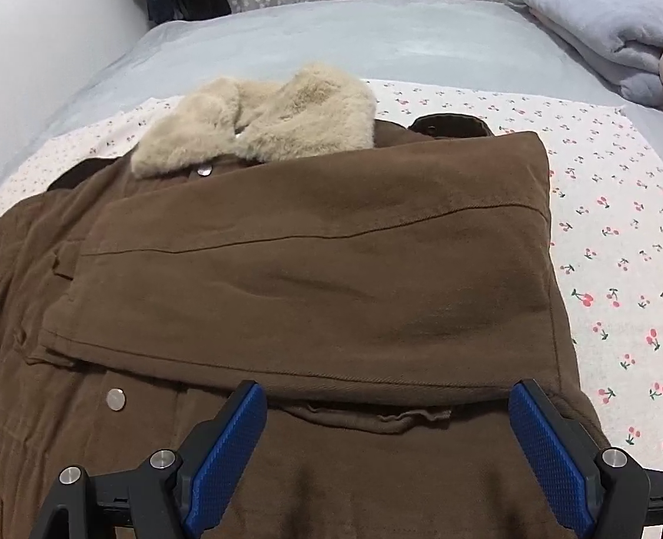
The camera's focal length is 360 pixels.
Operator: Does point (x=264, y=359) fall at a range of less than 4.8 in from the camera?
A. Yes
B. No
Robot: B
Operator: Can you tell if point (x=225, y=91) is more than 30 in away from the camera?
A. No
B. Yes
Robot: A
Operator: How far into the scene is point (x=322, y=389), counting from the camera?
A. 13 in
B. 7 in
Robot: B
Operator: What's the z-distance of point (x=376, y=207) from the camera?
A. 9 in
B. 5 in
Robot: A
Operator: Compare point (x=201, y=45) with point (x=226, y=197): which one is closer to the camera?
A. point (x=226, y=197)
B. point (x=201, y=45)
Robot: A
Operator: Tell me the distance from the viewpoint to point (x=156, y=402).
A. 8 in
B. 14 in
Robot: A
